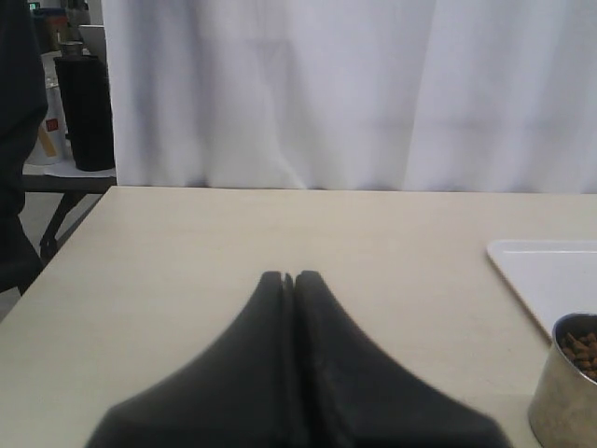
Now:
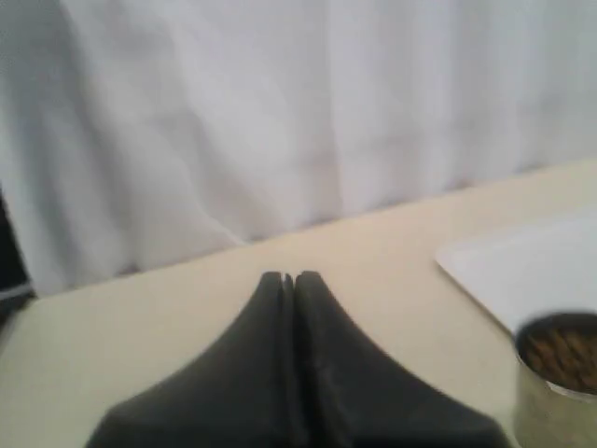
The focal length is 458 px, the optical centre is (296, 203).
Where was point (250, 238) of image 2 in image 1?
[311, 184]
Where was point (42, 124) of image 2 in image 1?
[159, 25]
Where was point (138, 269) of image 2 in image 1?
[207, 183]
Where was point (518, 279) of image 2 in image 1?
[563, 288]
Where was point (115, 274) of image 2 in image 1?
[186, 183]
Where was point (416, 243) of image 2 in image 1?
[470, 230]
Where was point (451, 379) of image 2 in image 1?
[477, 353]
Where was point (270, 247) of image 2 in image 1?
[328, 197]
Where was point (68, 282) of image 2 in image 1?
[146, 177]
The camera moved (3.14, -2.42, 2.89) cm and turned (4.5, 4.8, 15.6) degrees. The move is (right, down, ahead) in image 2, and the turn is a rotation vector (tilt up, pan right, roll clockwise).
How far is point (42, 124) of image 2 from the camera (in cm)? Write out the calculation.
Same point in image 1: (159, 25)
Lens distortion: small
With the camera's turn undone = (159, 25) rotated by (-4.5, -4.8, -15.6) degrees = (81, 108)
Disparity in x = 81 - 42 = 39 px
Pixels from centre = 81 - 296 = -215 px
Depth = (focal length × move right - pixels from centre × move ahead) / disparity = (458 × 3.14 - (-215) × 2.89) / 39 = (1438.12 - (-621.35)) / 39 = 2059.47 / 39 = 52.8 cm
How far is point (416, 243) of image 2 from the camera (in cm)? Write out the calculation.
Same point in image 1: (470, 230)
Lens distortion: small
With the camera's turn undone = (470, 230) rotated by (-4.5, -4.8, -15.6) degrees = (434, 223)
Disparity in y = 223 - 243 = -20 px
Pixels from centre = 223 - 203 = 20 px
Depth = (focal length × move down - pixels from centre × move ahead) / disparity = (458 × (-2.42) - 20 × 2.89) / (-20) = (-1108.36 - 57.8) / (-20) = -1166.16 / (-20) = 58.3 cm
